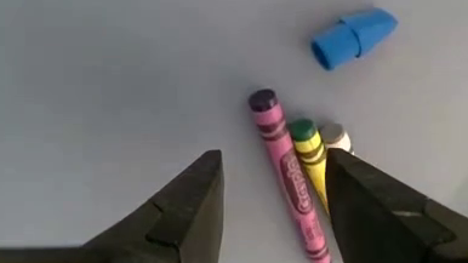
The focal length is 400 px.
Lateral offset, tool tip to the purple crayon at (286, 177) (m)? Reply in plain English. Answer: 0.006 m right to line up with the purple crayon at (286, 177).
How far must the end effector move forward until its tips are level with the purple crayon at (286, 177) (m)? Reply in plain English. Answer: Approximately 0.018 m.
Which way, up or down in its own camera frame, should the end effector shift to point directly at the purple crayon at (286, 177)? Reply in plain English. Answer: Down from the camera's view.
